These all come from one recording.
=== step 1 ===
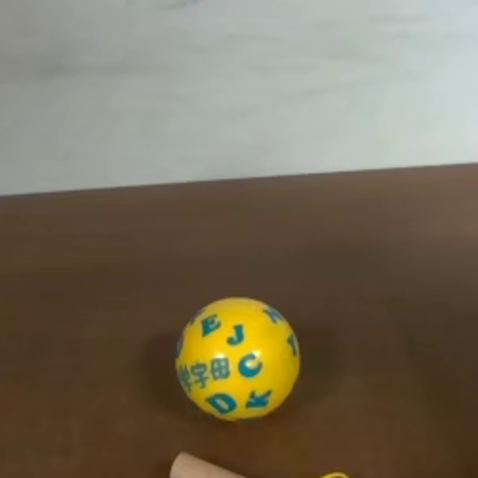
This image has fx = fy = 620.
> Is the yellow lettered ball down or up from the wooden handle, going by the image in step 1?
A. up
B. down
A
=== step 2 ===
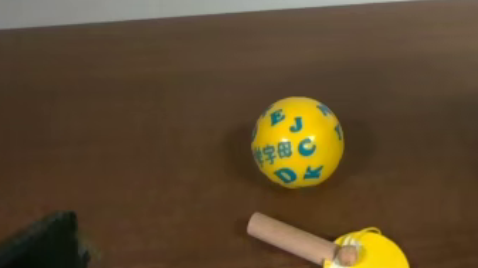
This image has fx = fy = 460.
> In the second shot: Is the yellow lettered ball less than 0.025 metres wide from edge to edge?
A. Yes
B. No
B
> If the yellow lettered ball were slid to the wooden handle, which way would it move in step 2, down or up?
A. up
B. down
B
